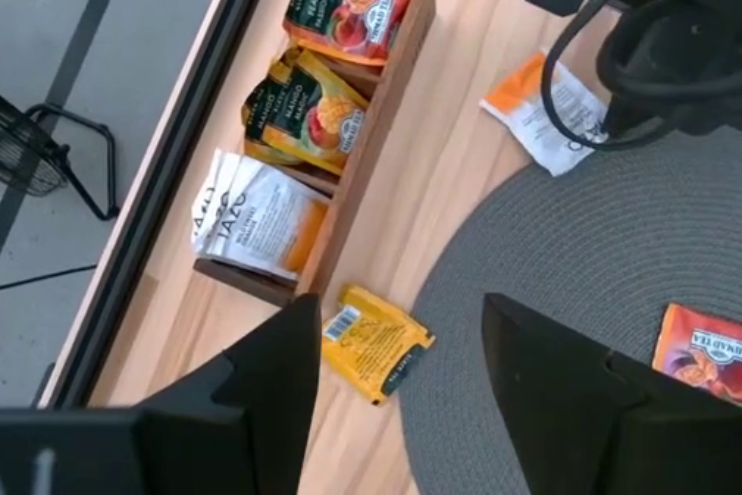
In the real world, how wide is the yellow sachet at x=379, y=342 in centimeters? ~6.1 cm
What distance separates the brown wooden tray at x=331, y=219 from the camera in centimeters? ~30.2 cm
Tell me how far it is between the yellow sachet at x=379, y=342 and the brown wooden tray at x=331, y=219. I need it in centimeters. ~9.4 cm
